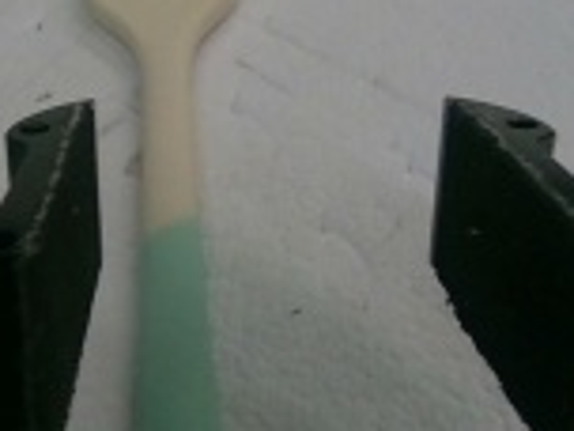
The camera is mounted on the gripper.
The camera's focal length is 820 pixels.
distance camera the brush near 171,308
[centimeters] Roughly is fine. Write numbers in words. Thirteen centimetres.
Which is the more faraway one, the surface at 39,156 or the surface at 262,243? The surface at 262,243.
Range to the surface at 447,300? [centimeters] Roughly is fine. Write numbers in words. Thirteen centimetres.
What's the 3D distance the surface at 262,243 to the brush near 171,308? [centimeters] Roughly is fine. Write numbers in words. Two centimetres.
